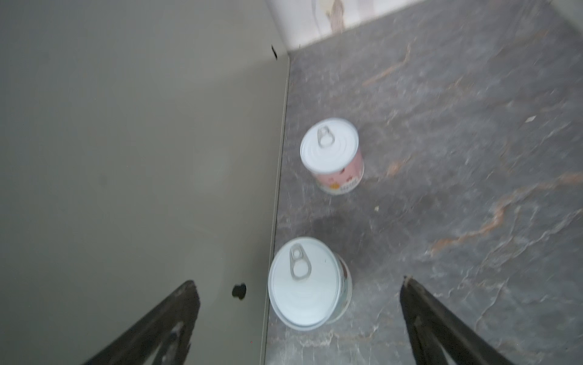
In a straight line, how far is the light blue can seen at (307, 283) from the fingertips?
11.4 cm
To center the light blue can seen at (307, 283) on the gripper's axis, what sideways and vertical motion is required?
right by 1.0 cm, down by 8.8 cm
